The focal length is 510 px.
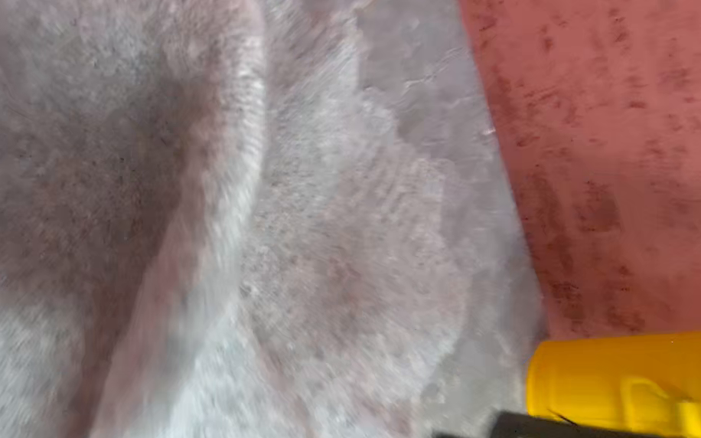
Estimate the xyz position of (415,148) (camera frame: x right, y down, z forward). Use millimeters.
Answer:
(41, -44, 394)

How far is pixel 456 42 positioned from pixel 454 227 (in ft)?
0.483

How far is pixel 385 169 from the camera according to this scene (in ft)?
1.194

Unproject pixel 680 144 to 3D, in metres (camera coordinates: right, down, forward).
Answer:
(0.236, -0.046, 0.467)

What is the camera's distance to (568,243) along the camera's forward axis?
0.527 m

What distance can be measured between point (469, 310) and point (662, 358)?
116mm

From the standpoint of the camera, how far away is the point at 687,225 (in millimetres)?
471

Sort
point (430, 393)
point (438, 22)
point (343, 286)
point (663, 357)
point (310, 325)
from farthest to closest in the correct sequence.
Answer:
point (438, 22) > point (663, 357) > point (430, 393) > point (343, 286) > point (310, 325)

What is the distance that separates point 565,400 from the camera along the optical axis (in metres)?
0.404

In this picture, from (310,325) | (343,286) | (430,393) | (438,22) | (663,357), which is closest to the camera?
(310,325)

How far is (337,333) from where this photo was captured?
0.980 ft

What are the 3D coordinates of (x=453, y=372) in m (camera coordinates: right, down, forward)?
(0.067, 0.100, 0.368)

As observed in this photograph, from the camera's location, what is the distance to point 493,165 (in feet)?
1.523

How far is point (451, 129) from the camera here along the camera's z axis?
432mm

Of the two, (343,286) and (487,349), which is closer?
(343,286)

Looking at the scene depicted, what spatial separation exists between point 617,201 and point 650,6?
5.34 inches

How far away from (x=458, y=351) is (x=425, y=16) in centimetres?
23.7

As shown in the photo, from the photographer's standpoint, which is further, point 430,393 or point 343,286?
point 430,393

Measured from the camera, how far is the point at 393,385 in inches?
12.67

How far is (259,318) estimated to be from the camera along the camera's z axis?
26.0cm

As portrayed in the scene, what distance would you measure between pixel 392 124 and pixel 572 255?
24.0cm

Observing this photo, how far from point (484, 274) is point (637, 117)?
0.567 feet

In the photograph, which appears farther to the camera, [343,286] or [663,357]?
[663,357]
